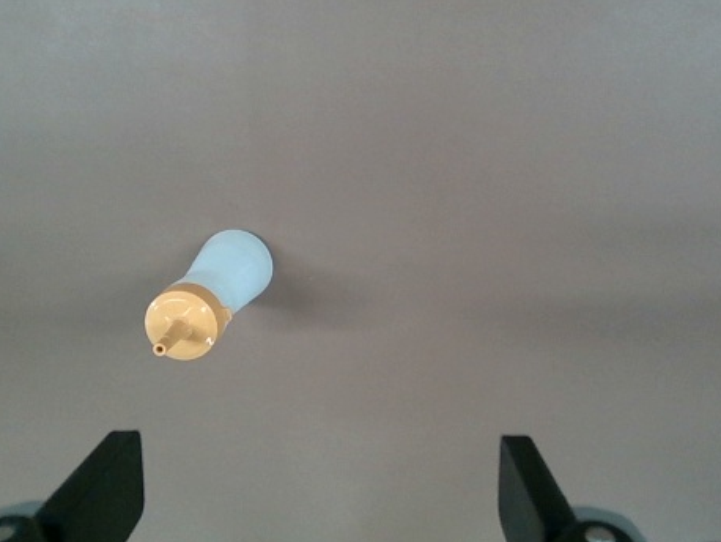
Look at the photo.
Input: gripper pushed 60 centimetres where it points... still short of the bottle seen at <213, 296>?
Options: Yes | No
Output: No
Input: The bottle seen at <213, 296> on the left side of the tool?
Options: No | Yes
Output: Yes
